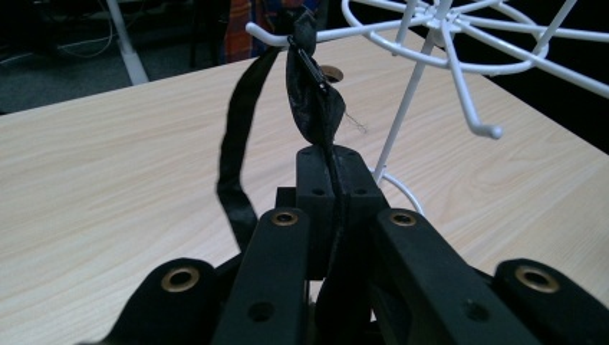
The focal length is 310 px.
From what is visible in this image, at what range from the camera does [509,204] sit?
0.353 metres

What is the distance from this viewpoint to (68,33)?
5.270ft

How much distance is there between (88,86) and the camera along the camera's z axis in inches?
53.64

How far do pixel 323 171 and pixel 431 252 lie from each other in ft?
0.134

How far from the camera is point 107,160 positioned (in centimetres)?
33.1

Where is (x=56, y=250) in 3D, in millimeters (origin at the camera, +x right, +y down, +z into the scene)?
(-212, 67, 264)

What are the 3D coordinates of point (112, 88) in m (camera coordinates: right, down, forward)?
(-0.849, -0.373, 1.370)

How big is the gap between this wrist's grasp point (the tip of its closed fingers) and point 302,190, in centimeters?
2.8

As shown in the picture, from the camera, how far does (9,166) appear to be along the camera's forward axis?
1.027 feet

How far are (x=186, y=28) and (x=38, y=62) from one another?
71.7 cm

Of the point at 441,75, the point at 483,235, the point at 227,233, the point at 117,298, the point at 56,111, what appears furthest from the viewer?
the point at 441,75

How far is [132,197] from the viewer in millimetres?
305

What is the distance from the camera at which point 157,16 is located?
180.1 cm

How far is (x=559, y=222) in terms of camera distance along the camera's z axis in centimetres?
34.6

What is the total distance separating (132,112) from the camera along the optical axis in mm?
382

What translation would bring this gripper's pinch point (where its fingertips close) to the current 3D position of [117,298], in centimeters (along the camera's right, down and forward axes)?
(-15.9, 9.8, 13.4)

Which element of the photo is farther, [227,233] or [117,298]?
[227,233]

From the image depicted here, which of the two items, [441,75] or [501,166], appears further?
[441,75]

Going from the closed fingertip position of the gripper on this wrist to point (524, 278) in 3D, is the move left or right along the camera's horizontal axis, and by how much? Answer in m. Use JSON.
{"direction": "right", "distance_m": 0.033}

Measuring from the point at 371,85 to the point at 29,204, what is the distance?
17.24 inches

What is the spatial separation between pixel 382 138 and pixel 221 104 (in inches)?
8.47

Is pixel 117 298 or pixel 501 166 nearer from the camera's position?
pixel 117 298

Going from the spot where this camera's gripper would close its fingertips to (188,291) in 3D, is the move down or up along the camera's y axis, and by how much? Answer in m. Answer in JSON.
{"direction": "down", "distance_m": 0.020}

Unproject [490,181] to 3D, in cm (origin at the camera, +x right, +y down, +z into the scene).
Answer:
(22.4, 1.1, 37.3)

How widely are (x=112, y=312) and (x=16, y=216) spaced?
0.138m

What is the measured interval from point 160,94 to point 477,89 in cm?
48.3

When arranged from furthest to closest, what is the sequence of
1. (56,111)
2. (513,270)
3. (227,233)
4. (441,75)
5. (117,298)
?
1. (441,75)
2. (56,111)
3. (227,233)
4. (117,298)
5. (513,270)
